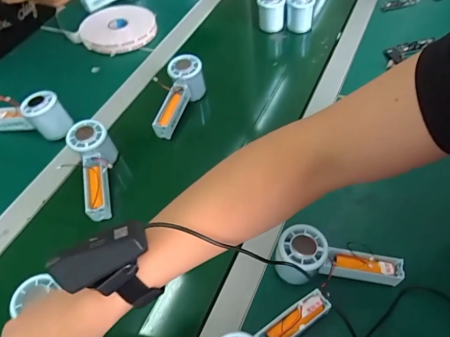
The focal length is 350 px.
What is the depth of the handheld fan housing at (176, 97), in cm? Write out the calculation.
Opposite edges: (192, 54), (170, 139)
Physical size ≈ 15.4 cm
Size in pixels = √((192 - 170)² + (139 - 54)²) = 88 px
Distance from the camera = focal length · physical size / size in pixels = 350 · 15.4 / 88 = 61.2 cm
